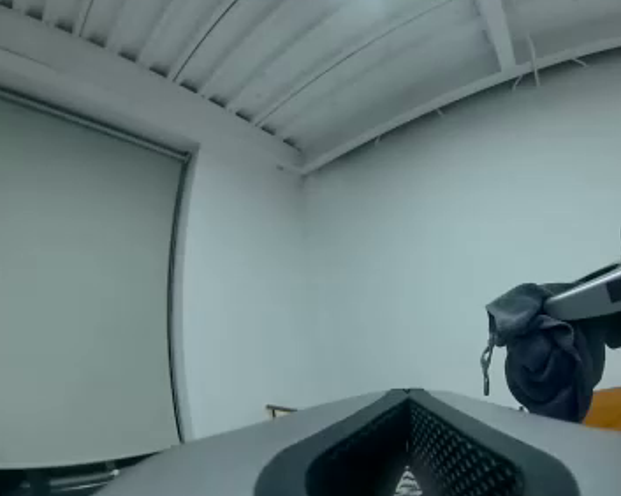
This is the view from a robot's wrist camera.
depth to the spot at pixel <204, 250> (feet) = 6.0
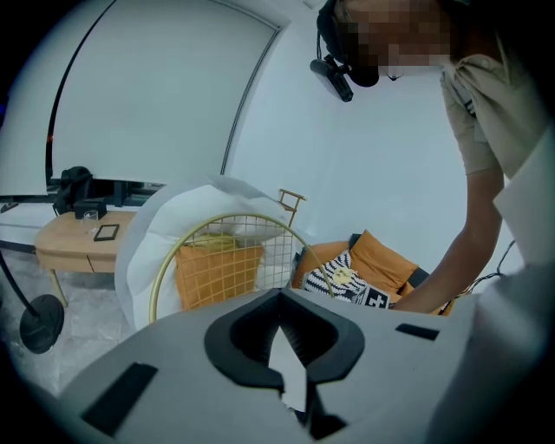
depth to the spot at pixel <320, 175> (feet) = 4.9
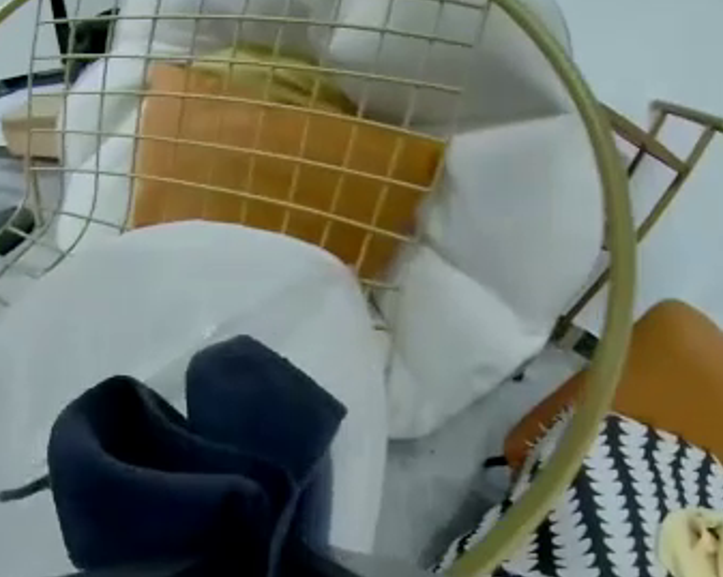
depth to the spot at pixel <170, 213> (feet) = 1.3
